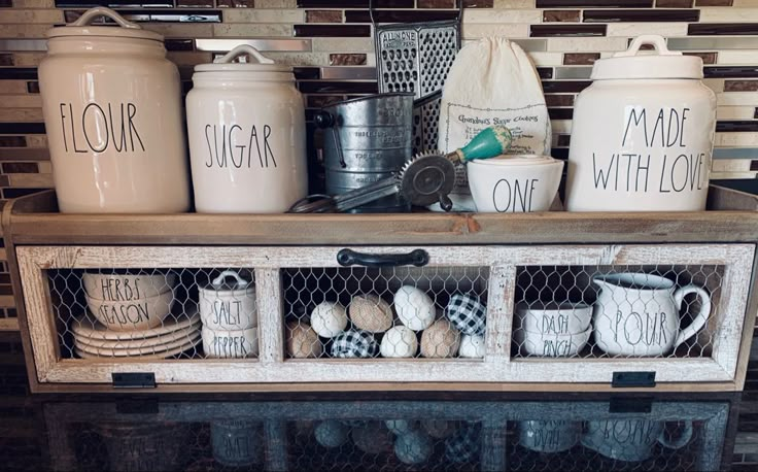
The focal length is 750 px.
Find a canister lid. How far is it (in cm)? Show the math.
Position in the image: (103, 30)
Edges: (47, 30), (162, 36)
Size in the image = sqrt((162 - 47)^2 + (36 - 30)^2) = 115 px
Real size ≈ 15.1 cm
Depth = focal length * real size / size in the image = 750 * 15.1 / 115 = 98.5 cm
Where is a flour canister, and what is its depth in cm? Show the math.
Position in the image: (113, 119)
Edges: (87, 11), (136, 211)
Size in the image = sqrt((136 - 87)^2 + (211 - 11)^2) = 206 px
Real size ≈ 27.4 cm
Depth = focal length * real size / size in the image = 750 * 27.4 / 206 = 99.8 cm
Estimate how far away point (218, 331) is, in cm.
101.7
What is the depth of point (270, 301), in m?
0.98
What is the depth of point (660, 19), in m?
1.18
